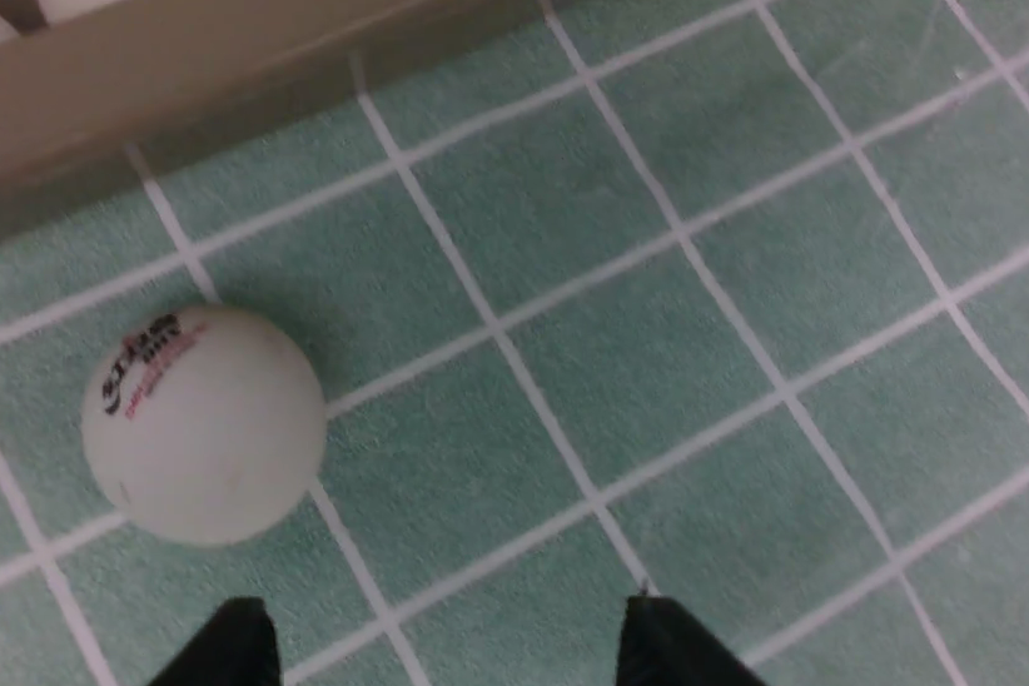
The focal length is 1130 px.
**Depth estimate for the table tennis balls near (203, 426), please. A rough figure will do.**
Close to 0.18 meters.

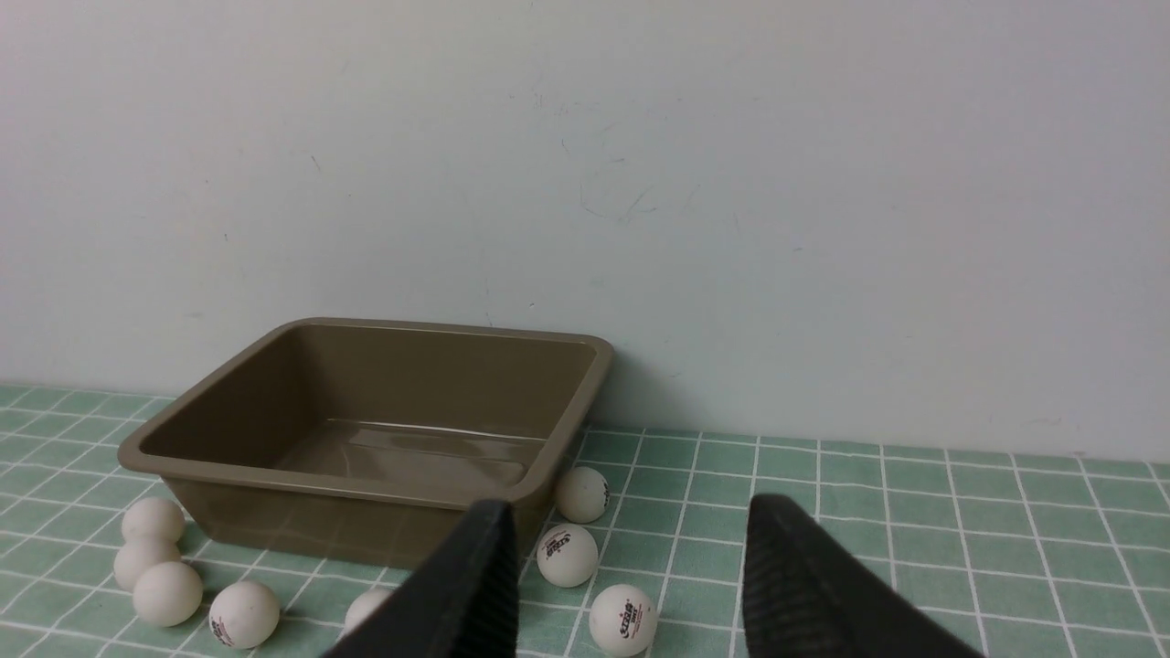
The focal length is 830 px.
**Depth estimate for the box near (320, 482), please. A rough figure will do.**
Close to 0.53 meters.

